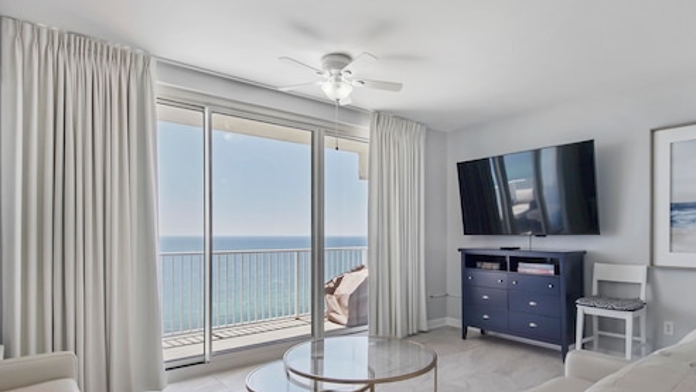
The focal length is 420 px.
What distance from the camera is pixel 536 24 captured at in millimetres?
2497

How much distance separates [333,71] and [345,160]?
154 centimetres

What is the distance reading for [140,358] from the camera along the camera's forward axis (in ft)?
9.70

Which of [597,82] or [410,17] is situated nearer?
[410,17]

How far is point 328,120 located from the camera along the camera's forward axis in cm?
423

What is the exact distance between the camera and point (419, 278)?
4.66m

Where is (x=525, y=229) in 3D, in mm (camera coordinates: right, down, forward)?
(1792, 344, 4051)

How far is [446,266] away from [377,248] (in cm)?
124

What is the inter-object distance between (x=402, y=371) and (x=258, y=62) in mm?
2388

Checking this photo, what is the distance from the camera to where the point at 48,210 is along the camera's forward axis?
2687 millimetres

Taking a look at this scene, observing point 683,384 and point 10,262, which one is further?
point 10,262

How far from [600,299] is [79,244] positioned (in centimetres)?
391

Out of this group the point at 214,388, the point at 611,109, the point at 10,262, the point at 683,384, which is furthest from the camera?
the point at 611,109

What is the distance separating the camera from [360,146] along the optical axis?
15.1ft

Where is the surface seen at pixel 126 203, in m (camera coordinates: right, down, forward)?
(-1.50, 0.06, 2.94)

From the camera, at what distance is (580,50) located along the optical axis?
2817 mm

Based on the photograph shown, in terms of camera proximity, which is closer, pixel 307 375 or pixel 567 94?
pixel 307 375

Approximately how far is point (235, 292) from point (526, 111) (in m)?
3.59

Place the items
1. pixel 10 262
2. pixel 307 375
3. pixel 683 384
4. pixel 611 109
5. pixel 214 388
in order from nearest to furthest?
1. pixel 683 384
2. pixel 307 375
3. pixel 10 262
4. pixel 214 388
5. pixel 611 109

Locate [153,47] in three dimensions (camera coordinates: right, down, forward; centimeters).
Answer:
(-131, -100, 298)

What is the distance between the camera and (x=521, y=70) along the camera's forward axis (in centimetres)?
319

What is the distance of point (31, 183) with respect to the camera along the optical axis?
2.65 metres

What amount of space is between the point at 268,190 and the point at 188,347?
1.60 m
